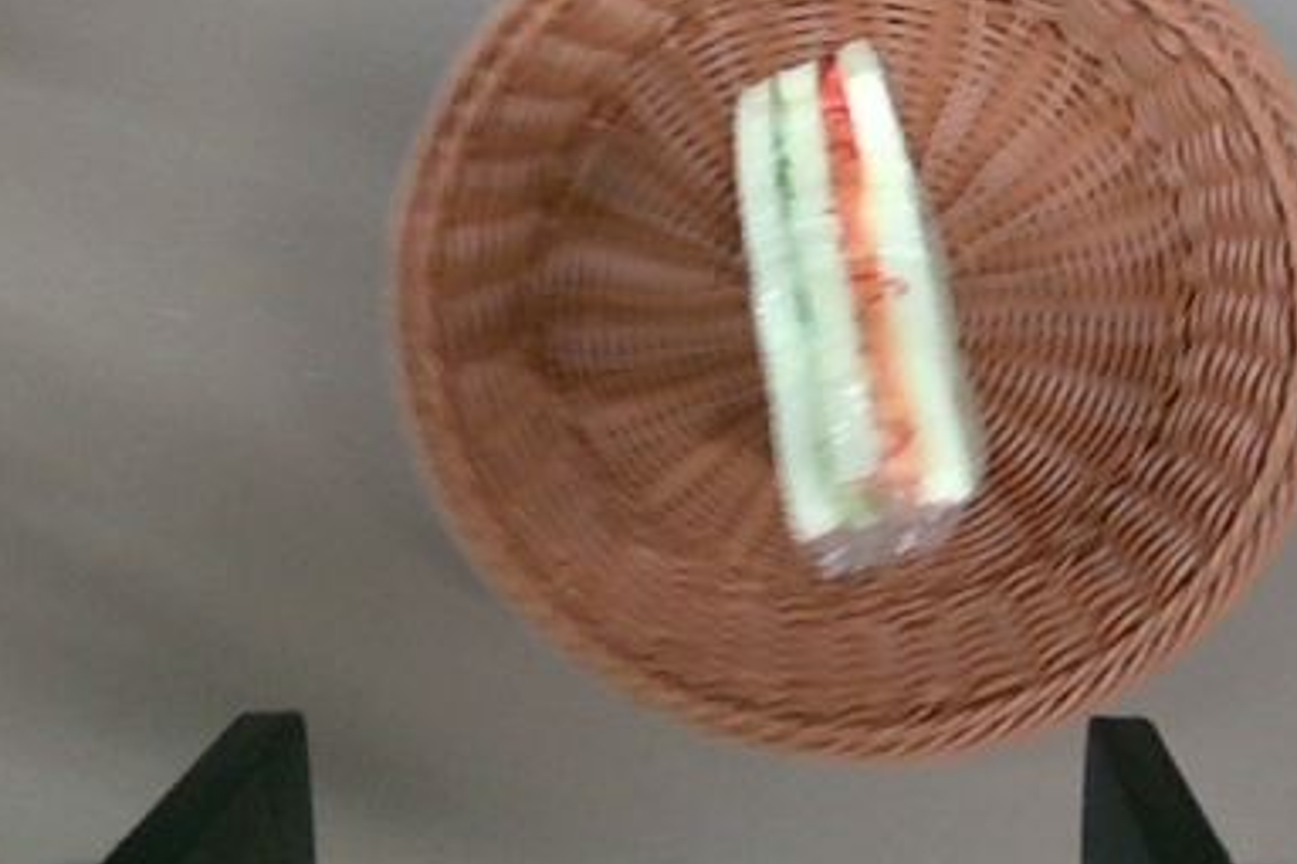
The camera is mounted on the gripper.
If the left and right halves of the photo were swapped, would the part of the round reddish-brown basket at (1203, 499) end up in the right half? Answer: No
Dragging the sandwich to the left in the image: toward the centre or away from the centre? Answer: Toward the centre
